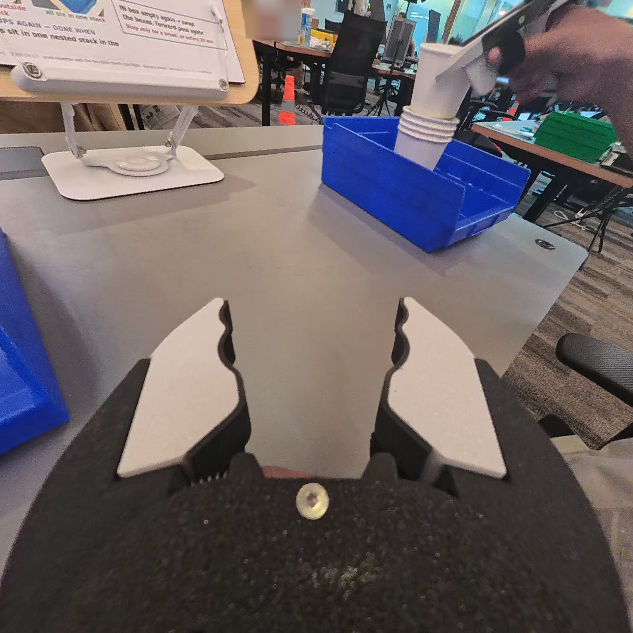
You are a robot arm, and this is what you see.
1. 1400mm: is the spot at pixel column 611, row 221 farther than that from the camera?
Yes
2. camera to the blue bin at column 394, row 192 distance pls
396mm, roughly.
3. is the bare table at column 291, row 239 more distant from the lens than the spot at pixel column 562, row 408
No
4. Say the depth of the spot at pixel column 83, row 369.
202mm or so.
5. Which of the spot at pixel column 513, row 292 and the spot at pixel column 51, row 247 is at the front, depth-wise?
The spot at pixel column 51, row 247 sits closer.
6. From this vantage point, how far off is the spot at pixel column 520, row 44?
Around 302mm.
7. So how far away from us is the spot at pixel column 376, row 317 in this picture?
About 291mm from the camera.
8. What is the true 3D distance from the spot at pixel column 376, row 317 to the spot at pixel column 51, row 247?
356mm
